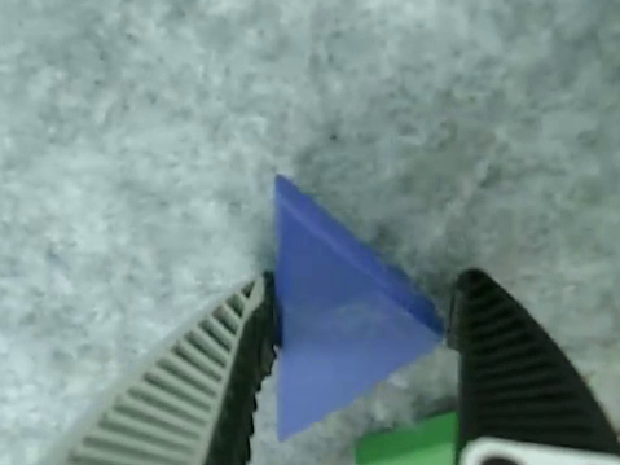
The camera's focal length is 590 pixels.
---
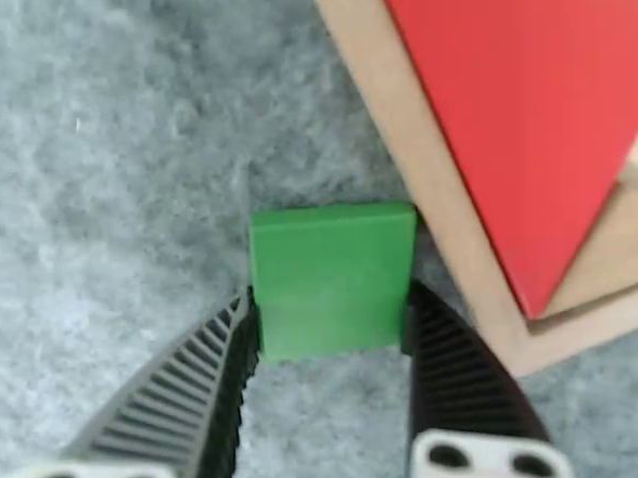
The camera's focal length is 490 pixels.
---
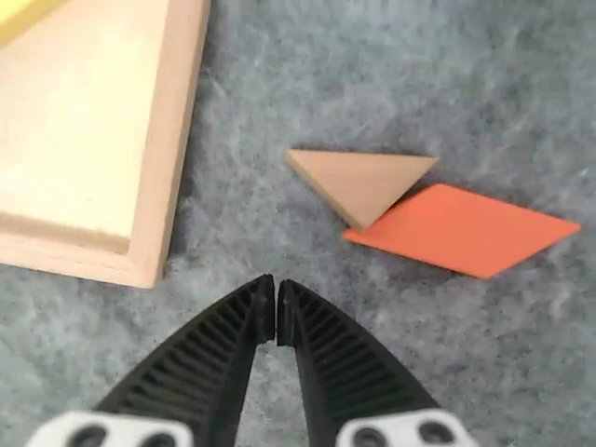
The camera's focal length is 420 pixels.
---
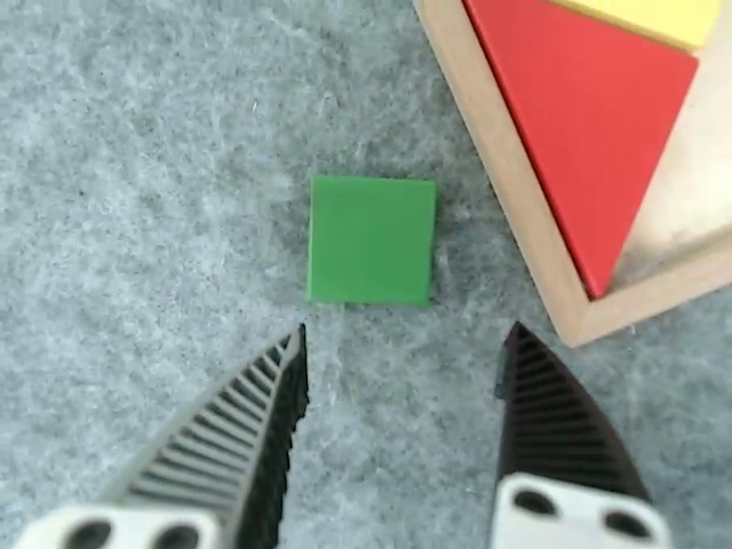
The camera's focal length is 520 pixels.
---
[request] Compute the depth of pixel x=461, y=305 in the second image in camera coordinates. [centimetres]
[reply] ~11.9 cm
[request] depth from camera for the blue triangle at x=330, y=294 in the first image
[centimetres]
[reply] ~11.9 cm
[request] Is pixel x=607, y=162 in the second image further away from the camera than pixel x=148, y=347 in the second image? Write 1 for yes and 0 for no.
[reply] 0
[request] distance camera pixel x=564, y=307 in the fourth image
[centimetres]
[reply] ~13.8 cm
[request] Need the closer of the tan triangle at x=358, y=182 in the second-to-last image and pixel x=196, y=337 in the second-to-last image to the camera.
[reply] pixel x=196, y=337 in the second-to-last image
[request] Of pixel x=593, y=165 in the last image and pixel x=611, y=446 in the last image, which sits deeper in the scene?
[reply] pixel x=593, y=165 in the last image
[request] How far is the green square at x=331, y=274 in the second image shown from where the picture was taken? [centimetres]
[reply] ~10.5 cm
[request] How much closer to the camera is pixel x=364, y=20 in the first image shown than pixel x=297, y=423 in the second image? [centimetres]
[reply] 2.9 cm
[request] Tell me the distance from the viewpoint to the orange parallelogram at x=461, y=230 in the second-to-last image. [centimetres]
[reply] ~13.6 cm
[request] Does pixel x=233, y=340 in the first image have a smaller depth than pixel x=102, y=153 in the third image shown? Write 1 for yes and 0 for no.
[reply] 1
